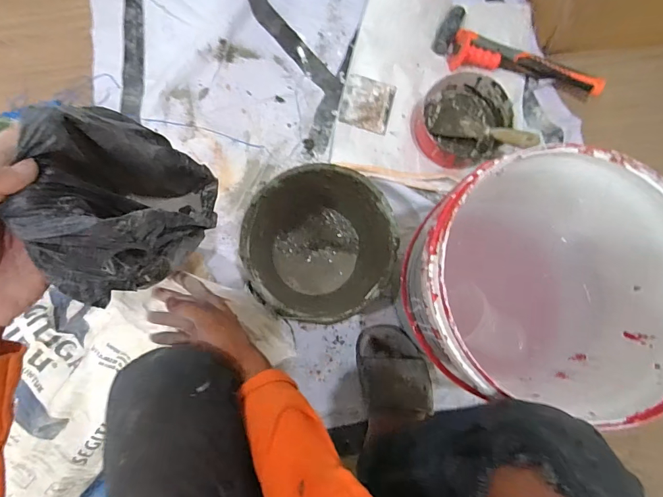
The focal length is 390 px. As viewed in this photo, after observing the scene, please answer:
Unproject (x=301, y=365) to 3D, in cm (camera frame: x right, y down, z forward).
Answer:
(-6.0, 22.5, 75.4)

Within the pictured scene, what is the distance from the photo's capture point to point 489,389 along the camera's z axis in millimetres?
428

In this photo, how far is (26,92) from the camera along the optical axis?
81.5 centimetres

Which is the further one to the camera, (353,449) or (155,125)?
(155,125)

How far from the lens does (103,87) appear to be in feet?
2.79

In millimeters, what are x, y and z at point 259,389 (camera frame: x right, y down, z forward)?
(-83, 160, 442)

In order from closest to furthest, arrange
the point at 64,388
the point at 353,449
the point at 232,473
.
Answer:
1. the point at 232,473
2. the point at 64,388
3. the point at 353,449

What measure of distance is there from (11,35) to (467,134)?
106.0 cm

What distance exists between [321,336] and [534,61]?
2.485ft

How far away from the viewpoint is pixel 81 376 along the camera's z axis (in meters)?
0.58

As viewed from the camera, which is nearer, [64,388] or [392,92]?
[64,388]

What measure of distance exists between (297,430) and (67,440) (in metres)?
0.45

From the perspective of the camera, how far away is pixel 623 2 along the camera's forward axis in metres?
0.81

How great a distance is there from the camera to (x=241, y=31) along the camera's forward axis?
0.87 m

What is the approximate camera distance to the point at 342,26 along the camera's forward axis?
896 mm

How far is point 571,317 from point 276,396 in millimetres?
503

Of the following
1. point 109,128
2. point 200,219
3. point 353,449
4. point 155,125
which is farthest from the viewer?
point 155,125

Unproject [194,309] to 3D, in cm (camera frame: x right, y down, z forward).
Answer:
(-16.8, 7.5, 47.2)

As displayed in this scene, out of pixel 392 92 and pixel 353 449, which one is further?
pixel 392 92

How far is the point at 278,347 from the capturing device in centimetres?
61.8

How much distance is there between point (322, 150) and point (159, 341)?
1.710 ft

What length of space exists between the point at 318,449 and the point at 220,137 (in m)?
0.68

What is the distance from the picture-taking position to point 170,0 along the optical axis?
89.0cm
